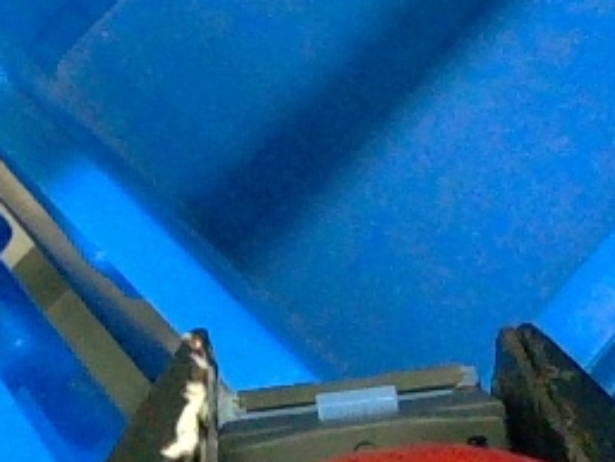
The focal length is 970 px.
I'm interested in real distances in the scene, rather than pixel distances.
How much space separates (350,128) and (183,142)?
0.254ft

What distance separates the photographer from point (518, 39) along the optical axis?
41.3 cm

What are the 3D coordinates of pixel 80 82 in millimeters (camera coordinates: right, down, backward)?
(-111, -72, -463)

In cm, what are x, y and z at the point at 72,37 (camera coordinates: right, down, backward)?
(-11.6, -9.5, -46.7)

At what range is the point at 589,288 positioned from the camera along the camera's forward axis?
0.196m

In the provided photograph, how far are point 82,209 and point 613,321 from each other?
0.418 ft

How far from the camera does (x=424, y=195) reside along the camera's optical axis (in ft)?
1.301

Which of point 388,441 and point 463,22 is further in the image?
point 463,22

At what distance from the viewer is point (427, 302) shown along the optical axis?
0.378 metres

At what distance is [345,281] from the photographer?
1.283ft

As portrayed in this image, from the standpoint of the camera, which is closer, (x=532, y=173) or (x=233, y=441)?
(x=233, y=441)

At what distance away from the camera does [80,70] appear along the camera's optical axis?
1.526 feet

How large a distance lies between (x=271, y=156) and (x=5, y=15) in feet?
0.454

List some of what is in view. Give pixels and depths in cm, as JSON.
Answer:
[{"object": "blue box", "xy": [281, 29], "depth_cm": 44.7}]

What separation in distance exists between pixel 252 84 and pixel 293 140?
36 mm

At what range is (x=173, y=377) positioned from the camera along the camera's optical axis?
8.5cm

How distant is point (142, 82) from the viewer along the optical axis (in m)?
0.454
